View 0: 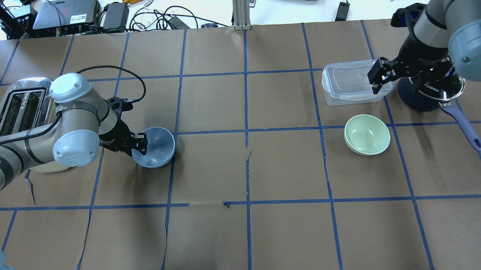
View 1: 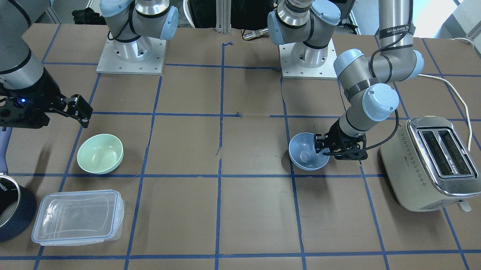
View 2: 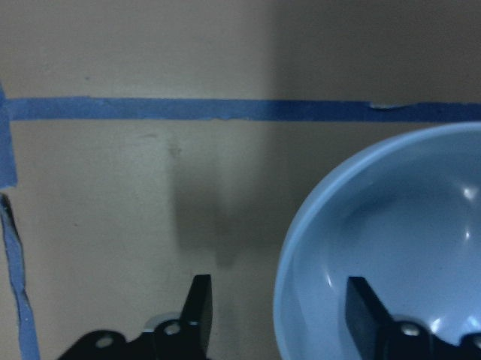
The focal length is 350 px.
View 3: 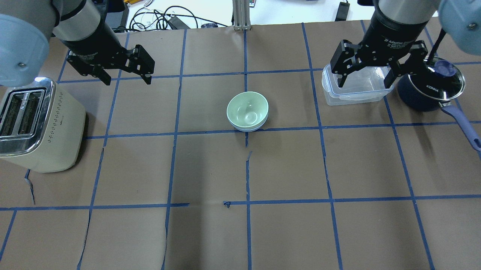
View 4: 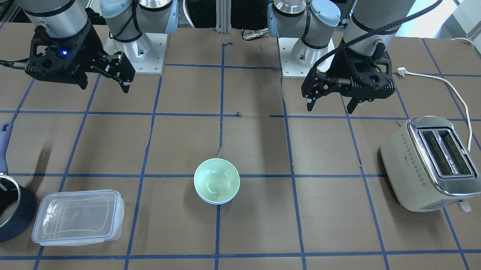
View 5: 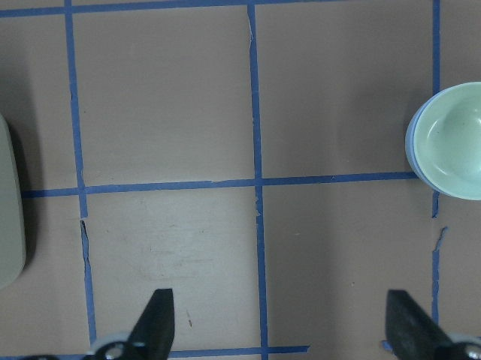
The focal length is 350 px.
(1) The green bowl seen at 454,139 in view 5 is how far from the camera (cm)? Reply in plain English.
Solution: 45.6 cm.
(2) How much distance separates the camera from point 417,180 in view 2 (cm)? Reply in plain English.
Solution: Its depth is about 16.2 cm.
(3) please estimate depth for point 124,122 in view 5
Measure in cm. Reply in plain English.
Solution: That's 47.5 cm.
